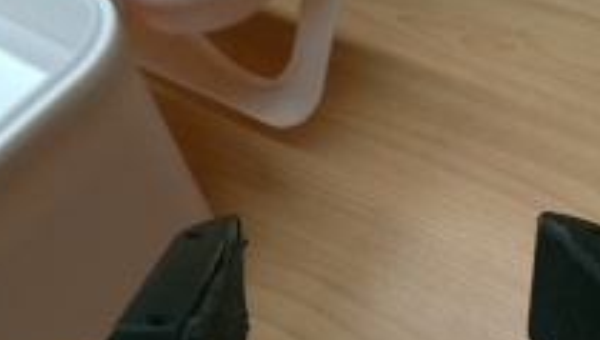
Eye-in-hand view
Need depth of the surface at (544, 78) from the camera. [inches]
Looks like 11.7 in.

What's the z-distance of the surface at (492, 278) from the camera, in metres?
I'd say 0.239 m.

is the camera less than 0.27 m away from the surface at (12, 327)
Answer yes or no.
yes

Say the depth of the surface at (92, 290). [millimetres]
That's 190 mm.

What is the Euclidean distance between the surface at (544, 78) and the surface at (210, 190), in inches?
I get 6.7 in.

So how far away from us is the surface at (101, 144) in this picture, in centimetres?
Roughly 17.0 cm from the viewpoint.

